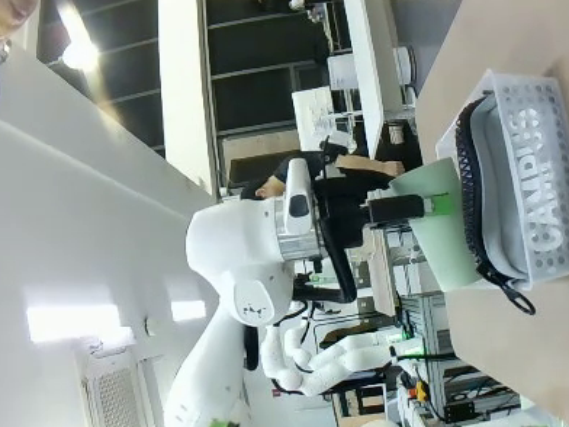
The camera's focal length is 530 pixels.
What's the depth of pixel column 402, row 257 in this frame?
426.2 cm.

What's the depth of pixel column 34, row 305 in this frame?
303.9 cm.

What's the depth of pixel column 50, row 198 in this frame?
341.7 cm.

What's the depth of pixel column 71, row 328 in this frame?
337.2 cm.

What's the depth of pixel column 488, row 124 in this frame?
51.5 cm.

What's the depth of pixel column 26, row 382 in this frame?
278.8 cm.

